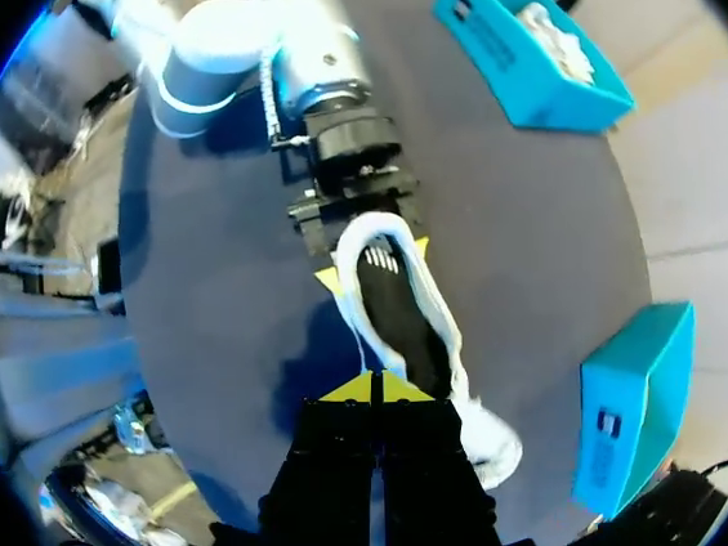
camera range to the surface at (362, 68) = 9 inches
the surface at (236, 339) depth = 11 inches
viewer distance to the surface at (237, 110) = 12 inches
